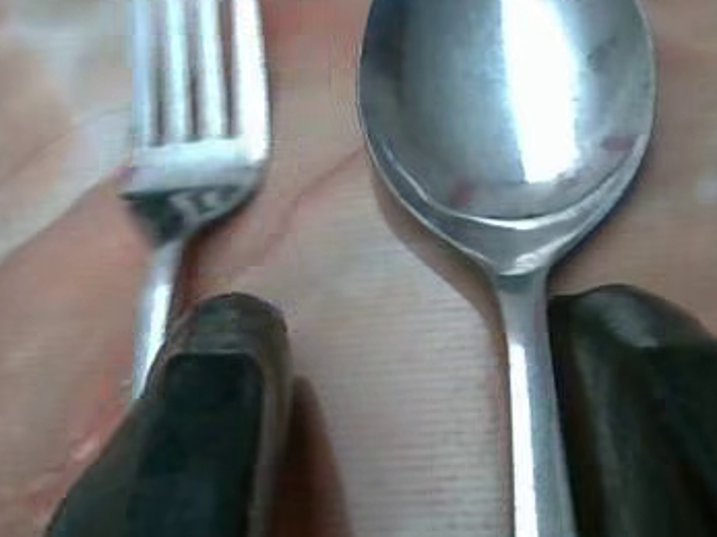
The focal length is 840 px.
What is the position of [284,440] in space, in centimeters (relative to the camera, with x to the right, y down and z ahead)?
(-0.8, 1.8, 8.7)

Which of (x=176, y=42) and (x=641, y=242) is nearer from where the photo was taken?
(x=641, y=242)

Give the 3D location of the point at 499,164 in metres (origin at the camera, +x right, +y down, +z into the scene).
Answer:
(0.020, -0.015, 0.122)

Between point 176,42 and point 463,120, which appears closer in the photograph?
point 463,120

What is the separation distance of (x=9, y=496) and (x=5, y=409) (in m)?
0.014

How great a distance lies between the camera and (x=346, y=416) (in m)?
0.108

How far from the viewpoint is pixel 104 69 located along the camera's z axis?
0.514 feet

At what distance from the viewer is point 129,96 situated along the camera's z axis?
0.151m

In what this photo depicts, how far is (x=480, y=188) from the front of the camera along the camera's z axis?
0.120 m

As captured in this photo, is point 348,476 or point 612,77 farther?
point 612,77

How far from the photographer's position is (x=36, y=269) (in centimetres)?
13.1

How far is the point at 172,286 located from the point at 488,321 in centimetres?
4.7

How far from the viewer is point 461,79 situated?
0.128 m

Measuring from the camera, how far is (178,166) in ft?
0.446

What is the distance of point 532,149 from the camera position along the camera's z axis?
122mm

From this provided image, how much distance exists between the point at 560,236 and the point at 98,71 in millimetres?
94

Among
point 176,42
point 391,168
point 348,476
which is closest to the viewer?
point 348,476

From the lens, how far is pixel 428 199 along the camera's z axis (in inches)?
4.77

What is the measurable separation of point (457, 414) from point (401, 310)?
0.017 m

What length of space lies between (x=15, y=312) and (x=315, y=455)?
55 millimetres

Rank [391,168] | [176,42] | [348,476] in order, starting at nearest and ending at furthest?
[348,476]
[391,168]
[176,42]

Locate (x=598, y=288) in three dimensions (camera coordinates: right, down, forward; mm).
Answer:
(29, 3, 105)

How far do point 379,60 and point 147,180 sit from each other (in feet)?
0.138
